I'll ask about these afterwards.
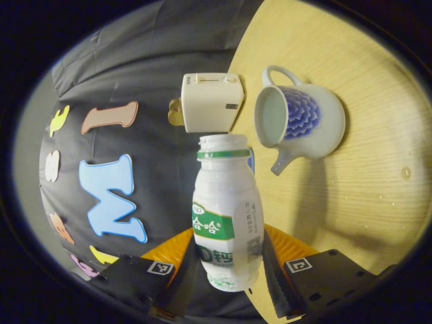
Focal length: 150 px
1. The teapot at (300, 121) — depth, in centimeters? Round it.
~11cm
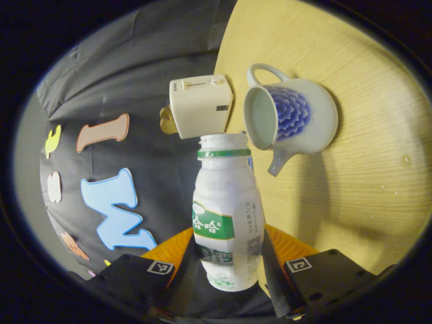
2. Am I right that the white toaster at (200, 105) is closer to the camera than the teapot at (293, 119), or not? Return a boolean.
False
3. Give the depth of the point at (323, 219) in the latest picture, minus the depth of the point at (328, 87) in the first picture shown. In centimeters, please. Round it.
4cm
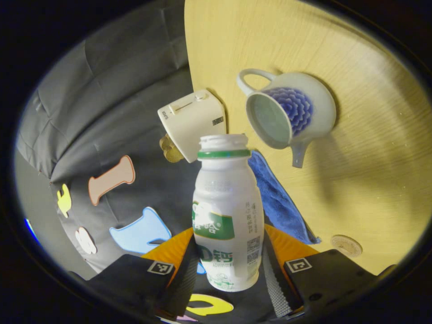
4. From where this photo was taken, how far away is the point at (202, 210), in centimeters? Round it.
~9cm
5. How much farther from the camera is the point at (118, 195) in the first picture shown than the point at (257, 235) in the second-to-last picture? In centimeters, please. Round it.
37cm
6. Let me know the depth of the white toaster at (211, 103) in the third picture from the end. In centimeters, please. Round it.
~37cm
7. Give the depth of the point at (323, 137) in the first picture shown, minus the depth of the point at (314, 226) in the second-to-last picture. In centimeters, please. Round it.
-6cm
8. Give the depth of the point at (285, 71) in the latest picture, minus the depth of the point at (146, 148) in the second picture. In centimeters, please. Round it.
-38cm
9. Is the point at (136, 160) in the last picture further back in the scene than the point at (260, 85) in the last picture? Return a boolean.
True
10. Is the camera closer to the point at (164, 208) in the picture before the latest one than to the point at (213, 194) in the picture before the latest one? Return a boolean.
False
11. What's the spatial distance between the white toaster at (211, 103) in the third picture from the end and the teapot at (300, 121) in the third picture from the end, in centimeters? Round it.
~31cm
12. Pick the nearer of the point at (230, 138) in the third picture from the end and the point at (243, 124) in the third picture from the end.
The point at (230, 138) in the third picture from the end
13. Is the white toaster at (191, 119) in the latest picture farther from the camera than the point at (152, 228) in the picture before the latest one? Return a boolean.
False
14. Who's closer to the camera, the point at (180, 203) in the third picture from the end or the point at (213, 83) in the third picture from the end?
The point at (213, 83) in the third picture from the end
